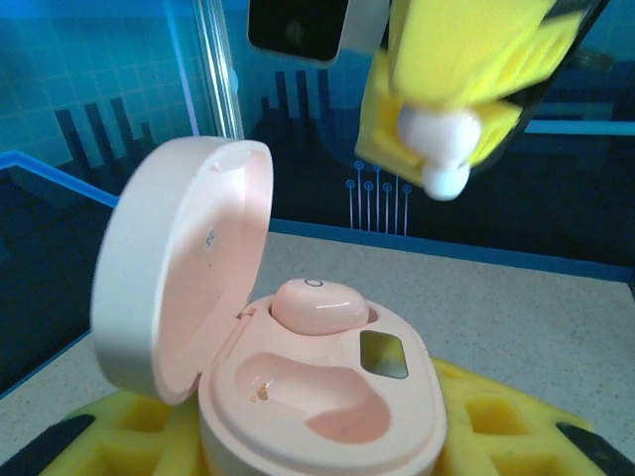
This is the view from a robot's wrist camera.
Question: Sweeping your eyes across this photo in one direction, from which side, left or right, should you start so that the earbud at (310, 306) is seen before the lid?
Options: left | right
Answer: right

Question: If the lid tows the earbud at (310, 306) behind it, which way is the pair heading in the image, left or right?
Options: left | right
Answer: left

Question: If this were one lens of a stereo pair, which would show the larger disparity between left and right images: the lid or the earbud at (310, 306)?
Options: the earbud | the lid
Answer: the lid

